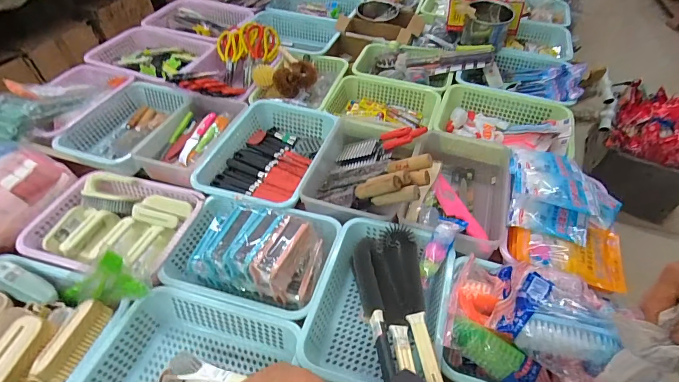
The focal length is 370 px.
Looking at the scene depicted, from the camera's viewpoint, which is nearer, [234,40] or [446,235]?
[446,235]

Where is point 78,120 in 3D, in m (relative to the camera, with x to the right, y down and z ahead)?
(-0.680, -0.184, 1.008)

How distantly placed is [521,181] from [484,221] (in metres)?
0.117

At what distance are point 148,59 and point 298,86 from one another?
55.8 centimetres

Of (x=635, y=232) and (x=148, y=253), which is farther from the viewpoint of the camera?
(x=635, y=232)

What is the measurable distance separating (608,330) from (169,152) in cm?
101.7

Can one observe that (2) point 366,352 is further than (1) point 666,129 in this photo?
No

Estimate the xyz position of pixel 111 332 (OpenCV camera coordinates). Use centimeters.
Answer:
(-37.4, 23.3, 63.4)

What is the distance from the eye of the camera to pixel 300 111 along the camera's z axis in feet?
3.341

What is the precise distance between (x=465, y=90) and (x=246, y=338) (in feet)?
2.803

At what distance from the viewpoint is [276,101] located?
1.045 meters

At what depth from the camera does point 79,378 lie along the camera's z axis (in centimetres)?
57.8

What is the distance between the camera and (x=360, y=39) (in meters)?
1.320

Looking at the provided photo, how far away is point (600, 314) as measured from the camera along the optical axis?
530 mm

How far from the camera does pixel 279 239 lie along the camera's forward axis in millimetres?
679

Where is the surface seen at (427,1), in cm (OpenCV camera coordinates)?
(35.6, -75.8, 146.2)

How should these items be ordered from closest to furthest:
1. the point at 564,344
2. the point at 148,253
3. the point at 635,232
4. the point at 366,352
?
the point at 564,344
the point at 366,352
the point at 148,253
the point at 635,232

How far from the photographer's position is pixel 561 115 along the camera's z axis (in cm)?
99.1

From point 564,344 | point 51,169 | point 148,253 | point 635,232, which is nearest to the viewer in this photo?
point 564,344

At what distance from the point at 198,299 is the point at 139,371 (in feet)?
0.496

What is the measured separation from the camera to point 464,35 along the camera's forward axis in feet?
3.911

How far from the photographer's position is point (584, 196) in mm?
703

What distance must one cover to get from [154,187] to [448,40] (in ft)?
3.449
